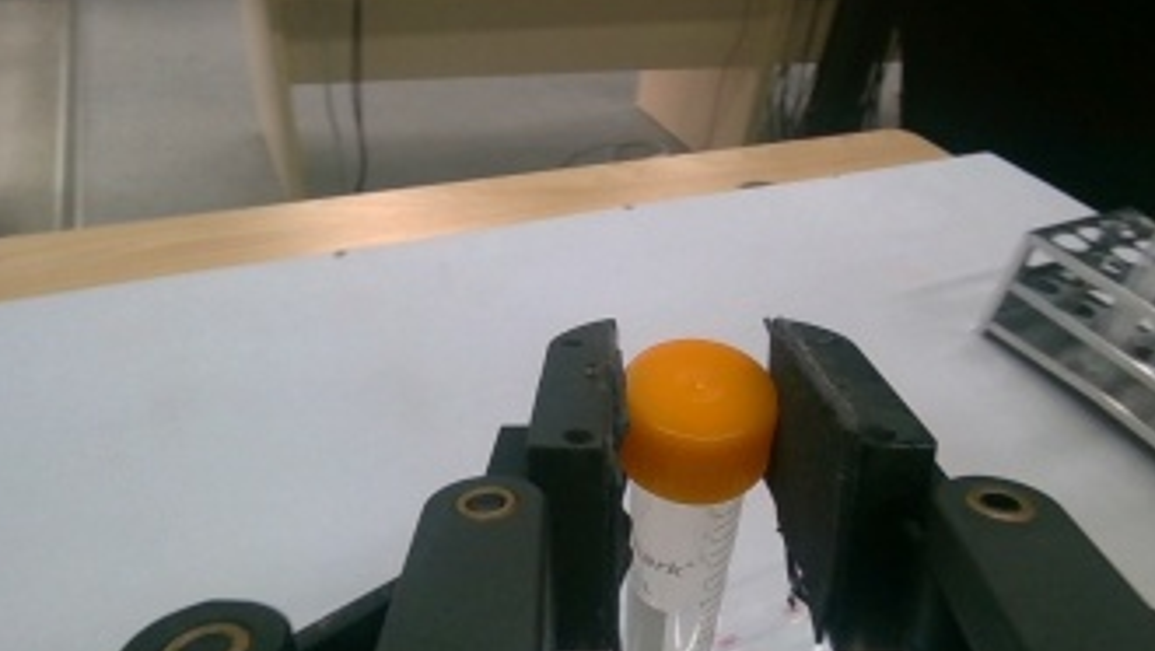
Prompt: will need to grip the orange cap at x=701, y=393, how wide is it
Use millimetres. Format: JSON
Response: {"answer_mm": 19}

